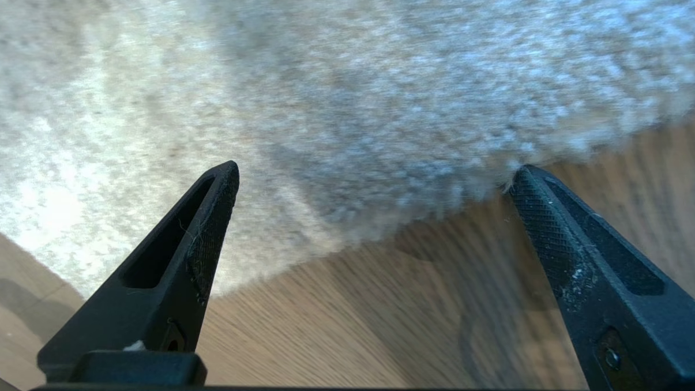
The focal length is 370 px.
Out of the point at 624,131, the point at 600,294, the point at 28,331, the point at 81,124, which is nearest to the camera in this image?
the point at 600,294

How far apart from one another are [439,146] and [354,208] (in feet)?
0.143

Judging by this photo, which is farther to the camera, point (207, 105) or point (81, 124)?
point (81, 124)

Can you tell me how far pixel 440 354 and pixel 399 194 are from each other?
115 millimetres

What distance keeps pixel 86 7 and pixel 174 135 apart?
5.4 cm

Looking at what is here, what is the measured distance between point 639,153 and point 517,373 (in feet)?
0.445

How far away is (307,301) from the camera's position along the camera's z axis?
0.688ft

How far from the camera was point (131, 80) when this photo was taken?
5.64 inches

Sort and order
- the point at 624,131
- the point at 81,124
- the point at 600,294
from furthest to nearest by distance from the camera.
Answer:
the point at 81,124 > the point at 624,131 > the point at 600,294

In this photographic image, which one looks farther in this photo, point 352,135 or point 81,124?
point 81,124

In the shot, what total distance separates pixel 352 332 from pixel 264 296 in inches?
2.19

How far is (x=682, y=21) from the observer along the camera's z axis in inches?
3.45

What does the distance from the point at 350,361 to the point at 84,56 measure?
0.214 m

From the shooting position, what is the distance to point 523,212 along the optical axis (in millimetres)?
123

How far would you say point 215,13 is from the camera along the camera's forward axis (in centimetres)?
12.1

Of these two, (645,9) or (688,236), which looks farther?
(688,236)

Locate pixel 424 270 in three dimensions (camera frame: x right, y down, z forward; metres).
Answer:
(0.035, 0.034, 0.168)

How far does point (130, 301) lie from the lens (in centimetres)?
7.2

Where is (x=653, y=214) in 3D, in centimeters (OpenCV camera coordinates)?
(10.2, 0.6, 12.2)

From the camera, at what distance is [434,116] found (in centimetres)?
12.1

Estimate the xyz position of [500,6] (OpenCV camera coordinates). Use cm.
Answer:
(4.1, -5.1, 9.9)

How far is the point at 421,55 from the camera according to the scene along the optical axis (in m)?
0.113

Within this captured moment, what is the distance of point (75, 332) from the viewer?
0.066 metres
